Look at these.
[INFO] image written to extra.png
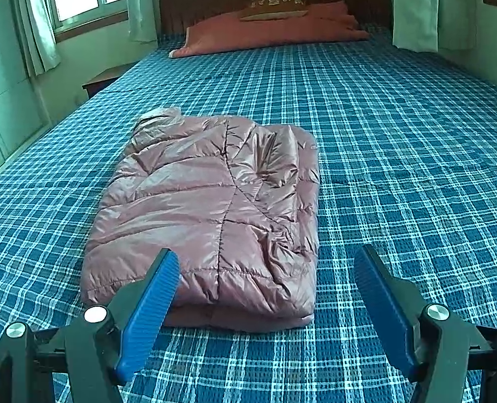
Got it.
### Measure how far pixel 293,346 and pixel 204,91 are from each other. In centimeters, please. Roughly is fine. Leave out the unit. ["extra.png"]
77

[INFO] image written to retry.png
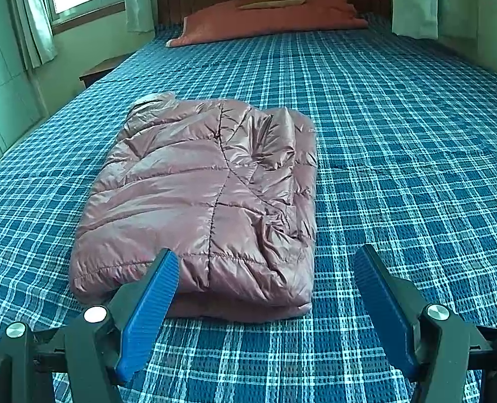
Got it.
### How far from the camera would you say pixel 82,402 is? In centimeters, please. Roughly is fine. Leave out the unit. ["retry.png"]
5

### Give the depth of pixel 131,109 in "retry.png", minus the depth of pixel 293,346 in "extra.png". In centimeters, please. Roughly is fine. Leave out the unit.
19

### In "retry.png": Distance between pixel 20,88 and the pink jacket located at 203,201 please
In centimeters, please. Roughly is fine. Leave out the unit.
262

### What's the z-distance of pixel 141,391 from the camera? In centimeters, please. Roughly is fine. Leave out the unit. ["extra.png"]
23

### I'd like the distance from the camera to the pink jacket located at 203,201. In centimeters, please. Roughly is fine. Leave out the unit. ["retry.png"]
28

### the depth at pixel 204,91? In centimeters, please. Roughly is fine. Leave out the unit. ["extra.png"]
85

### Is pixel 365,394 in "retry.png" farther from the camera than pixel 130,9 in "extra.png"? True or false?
False

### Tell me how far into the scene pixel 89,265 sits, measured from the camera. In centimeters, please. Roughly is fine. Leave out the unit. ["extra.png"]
26

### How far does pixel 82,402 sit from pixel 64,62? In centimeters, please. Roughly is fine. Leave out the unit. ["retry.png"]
263

